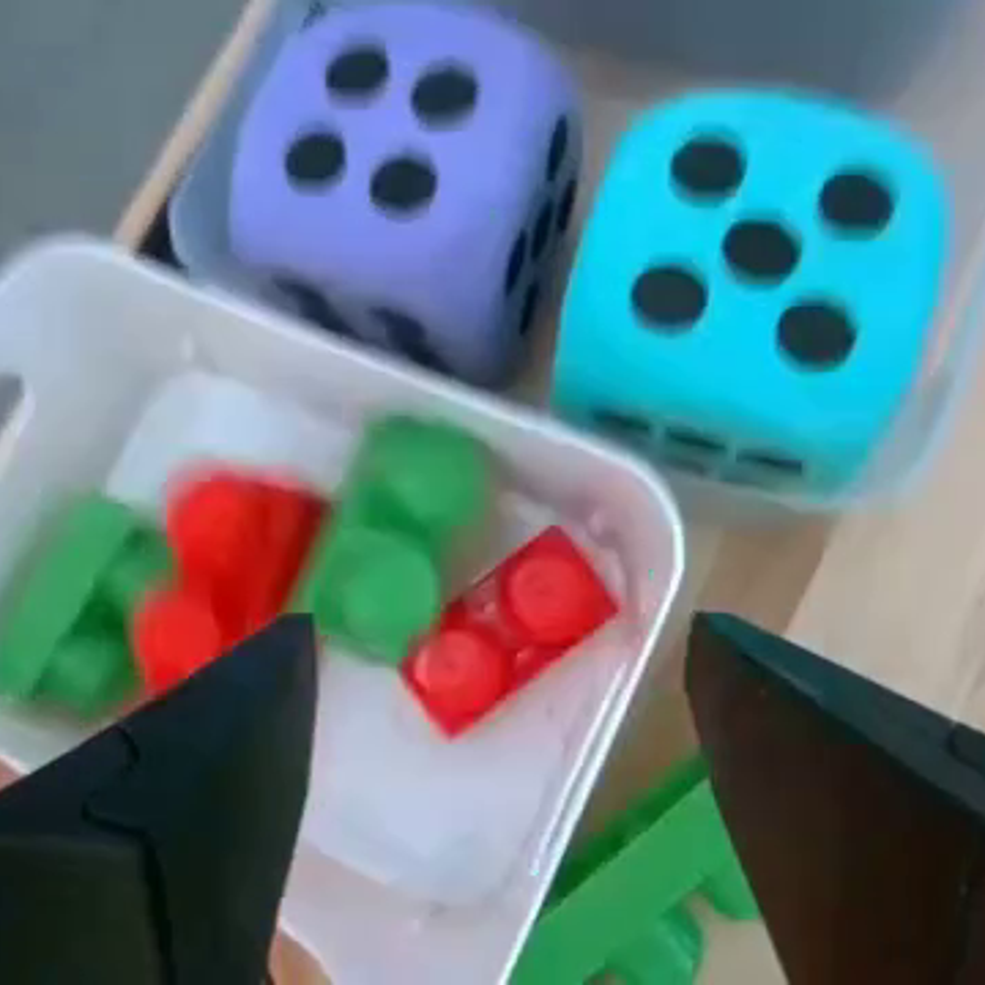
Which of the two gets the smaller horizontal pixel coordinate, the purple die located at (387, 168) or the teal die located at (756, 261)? The purple die.
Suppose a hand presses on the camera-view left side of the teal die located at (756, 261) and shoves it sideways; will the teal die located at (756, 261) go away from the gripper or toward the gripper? Away from the gripper.
